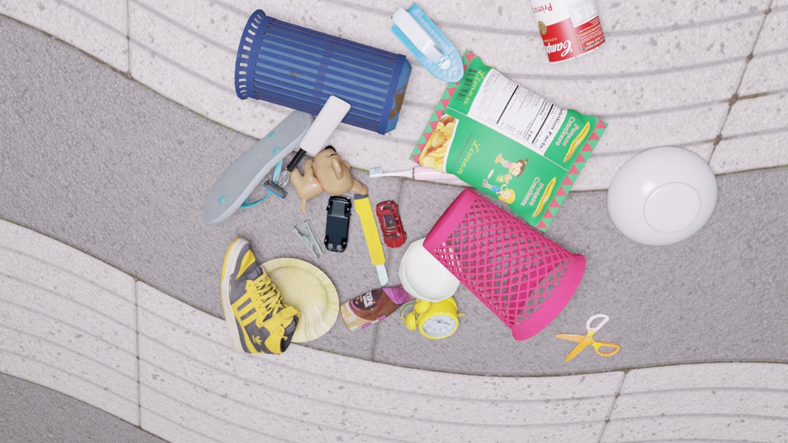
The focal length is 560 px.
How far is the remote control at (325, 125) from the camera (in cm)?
87.2
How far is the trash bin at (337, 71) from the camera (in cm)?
88.6
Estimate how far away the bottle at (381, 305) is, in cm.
107.5
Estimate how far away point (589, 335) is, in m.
1.081
